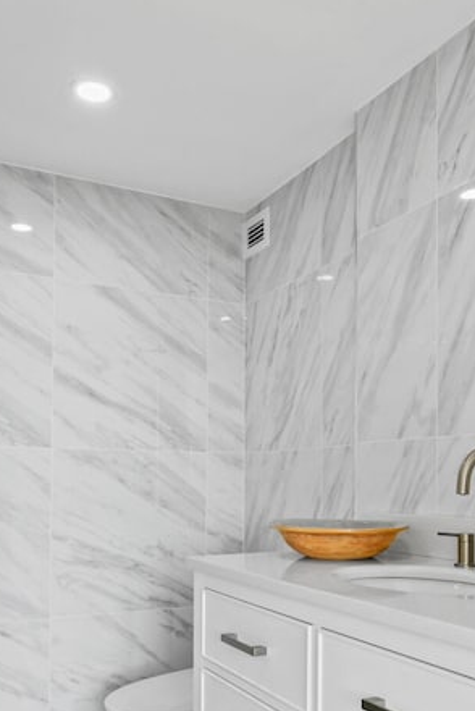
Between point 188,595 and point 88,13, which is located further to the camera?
point 188,595

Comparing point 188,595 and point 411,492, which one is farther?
point 188,595

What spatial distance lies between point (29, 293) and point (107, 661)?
1338 mm

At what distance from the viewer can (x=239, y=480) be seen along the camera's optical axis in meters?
3.08

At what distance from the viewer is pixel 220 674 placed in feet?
5.62

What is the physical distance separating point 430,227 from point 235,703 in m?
1.28

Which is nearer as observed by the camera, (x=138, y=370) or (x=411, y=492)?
(x=411, y=492)

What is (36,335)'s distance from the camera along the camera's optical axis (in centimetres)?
277

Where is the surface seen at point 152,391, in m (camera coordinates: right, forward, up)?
(-0.32, 2.94, -0.15)

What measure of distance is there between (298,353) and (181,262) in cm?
64

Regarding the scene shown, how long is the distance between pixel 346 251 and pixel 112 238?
930 millimetres

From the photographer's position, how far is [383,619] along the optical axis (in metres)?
1.17

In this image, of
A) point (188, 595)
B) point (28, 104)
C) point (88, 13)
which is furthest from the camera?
point (188, 595)

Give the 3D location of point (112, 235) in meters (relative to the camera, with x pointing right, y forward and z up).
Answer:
(-0.46, 2.96, 0.43)

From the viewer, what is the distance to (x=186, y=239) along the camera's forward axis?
10.2ft

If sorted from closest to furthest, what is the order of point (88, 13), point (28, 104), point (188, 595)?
point (88, 13), point (28, 104), point (188, 595)

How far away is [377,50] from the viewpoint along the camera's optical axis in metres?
2.16

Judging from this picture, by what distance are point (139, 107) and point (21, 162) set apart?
578 mm

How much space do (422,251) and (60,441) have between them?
1.40 m

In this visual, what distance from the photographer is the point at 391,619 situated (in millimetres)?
1148

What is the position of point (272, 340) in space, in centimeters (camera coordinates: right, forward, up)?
(13, 293, 5)

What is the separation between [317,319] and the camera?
2.63m

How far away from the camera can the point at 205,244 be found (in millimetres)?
3148
